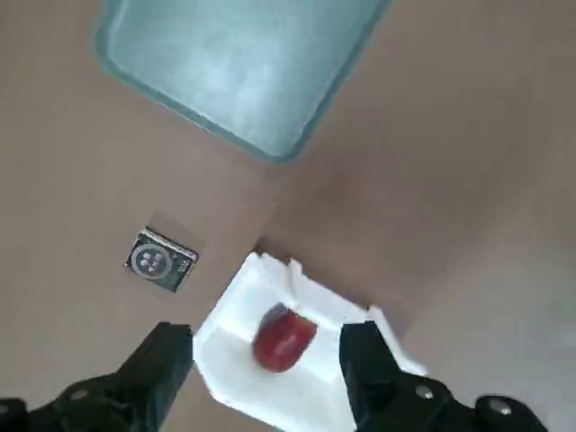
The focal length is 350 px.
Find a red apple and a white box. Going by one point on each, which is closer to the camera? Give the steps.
Red apple: pixel (283, 335), depth ≈ 42.2 cm
White box: pixel (315, 396), depth ≈ 47.6 cm
Depths: 42.2 < 47.6
Answer: red apple
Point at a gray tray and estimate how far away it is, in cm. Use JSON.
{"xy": [238, 67], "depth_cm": 38.8}
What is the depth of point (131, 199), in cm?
42.6
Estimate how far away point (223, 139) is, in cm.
41.0
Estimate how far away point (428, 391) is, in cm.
9.2
